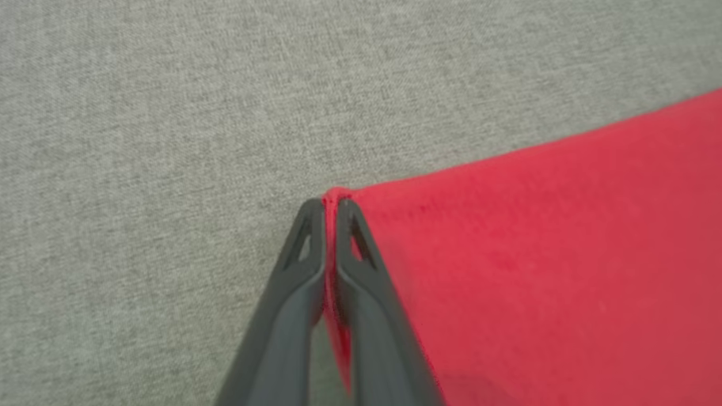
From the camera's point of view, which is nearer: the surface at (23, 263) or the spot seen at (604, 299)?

The surface at (23, 263).

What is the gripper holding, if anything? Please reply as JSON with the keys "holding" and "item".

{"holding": true, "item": "corner of a piece of fabric"}

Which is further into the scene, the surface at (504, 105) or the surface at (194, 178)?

The surface at (504, 105).

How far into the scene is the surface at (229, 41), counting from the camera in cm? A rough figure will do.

13 cm.

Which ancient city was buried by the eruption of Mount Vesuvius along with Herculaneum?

Pompeii

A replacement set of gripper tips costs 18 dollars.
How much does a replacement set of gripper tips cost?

18 dollars

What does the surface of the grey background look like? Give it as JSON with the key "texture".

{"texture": "fine woven, slightly mottled"}

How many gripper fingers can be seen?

Two fingers

